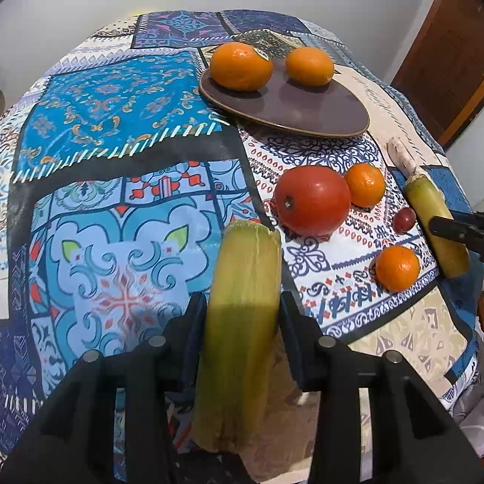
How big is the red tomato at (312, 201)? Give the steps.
Physical size: about 4.4 cm
Edges: (312, 165), (312, 236)
Size in pixels = 236 - 165 = 71 px
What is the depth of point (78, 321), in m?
0.103
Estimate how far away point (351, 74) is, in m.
0.318
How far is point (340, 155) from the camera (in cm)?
19.3
